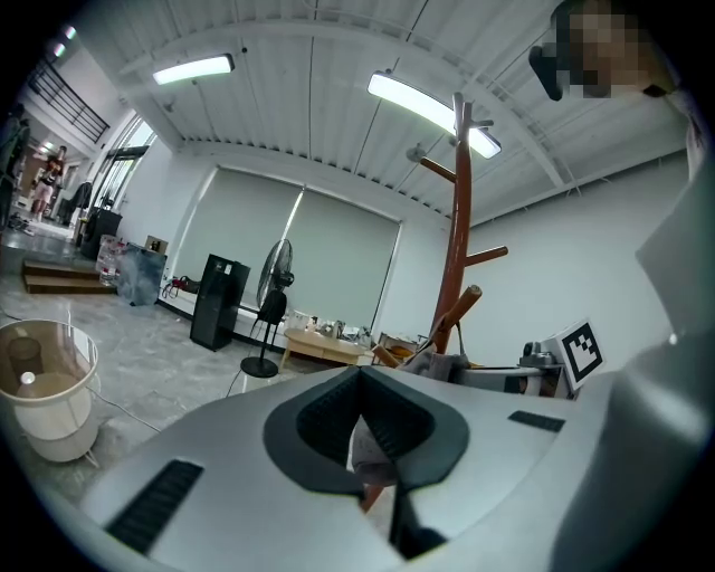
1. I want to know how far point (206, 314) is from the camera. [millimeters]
It's roughly 1481mm from the lens.
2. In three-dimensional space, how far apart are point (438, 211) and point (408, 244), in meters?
0.882m
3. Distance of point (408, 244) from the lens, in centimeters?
Its depth is about 268.0cm.
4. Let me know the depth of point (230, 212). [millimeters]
I'd estimate 2247mm.
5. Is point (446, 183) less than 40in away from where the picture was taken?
No.
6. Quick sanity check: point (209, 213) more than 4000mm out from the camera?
No.
